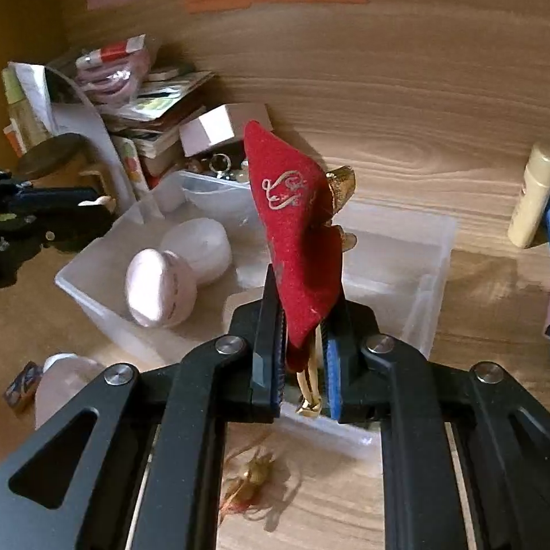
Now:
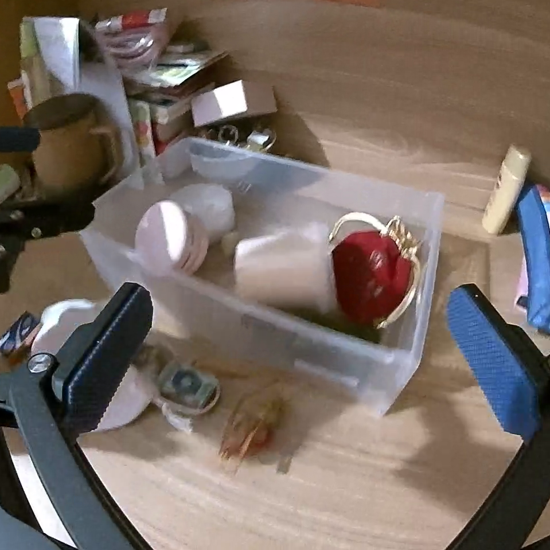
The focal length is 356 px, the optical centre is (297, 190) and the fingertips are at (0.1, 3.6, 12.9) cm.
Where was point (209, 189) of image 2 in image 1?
[204, 224]
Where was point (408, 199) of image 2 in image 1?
[417, 223]
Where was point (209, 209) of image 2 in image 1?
[203, 247]
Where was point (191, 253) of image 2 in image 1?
[176, 302]
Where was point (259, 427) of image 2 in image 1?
[243, 486]
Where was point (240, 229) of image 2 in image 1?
[238, 264]
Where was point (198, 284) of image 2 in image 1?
[184, 337]
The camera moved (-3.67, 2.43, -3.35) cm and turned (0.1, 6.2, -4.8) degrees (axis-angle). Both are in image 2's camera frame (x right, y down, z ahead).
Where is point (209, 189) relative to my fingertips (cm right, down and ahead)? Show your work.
In image 1: (204, 224)
Lens distortion: small
With the camera's turn undone = (204, 224) rotated by (-0.1, -6.2, 4.8) degrees = (159, 216)
Shift in x = 159 − 209 = -50 px
Pixels from centre = 159 − 297 = -138 px
Depth = (focal length × move right − pixels from centre × move ahead) / shift = (356 × (-3.67) − (-138) × (-3.35)) / (-50) = (-1306.52 − 462.3) / (-50) = -1768.82 / (-50) = 35.4 cm
Right of the camera = (x − centre x) × depth / focal length = (209 − 297) × 35.4 / 356 = -8.8 cm
Down from the camera = (y − centre y) × depth / focal length = (189 − 190) × 35.4 / 356 = -0.1 cm
Offset = (right, down, depth) − fingertips = (-8.8, -0.1, 35.4) − (0.1, 3.6, 12.9) = (-8.9, -3.7, 22.5) cm
Is that point where the fingertips would close? no
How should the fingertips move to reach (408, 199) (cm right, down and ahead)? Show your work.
In image 1: (417, 223)
Lens distortion: small
With the camera's turn undone = (417, 223) rotated by (-0.1, -6.2, 4.8) degrees = (372, 231)
Shift in x = 372 − 408 = -36 px
Pixels from centre = 372 − 297 = 75 px
Depth = (focal length × move right − pixels from centre × move ahead) / shift = (356 × (-3.67) − 75 × (-3.35)) / (-36) = (-1306.52 − (-251.25)) / (-36) = -1055.27 / (-36) = 29.3 cm
Right of the camera ≈ 9.4 cm
Down from the camera ≈ 0.8 cm
Offset = (right, down, depth) − fingertips = (9.4, 0.8, 29.3) − (0.1, 3.6, 12.9) = (9.3, -2.8, 16.4) cm
Is that point where the fingertips would close? no
